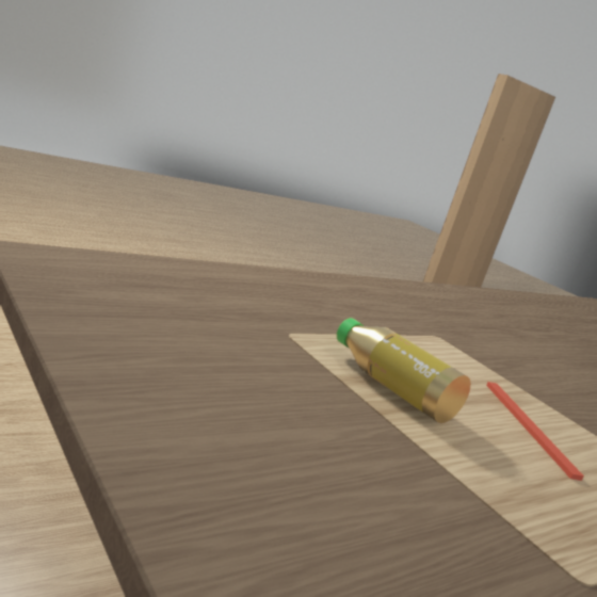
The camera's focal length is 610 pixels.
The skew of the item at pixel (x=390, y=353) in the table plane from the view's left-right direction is 50 degrees.
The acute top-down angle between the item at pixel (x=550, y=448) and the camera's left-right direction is 82 degrees.
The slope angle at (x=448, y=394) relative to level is 89 degrees.
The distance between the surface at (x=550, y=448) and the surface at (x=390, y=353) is 17.4 cm.
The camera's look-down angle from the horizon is 17 degrees.
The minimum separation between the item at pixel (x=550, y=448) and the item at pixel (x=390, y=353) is 8.1 cm.
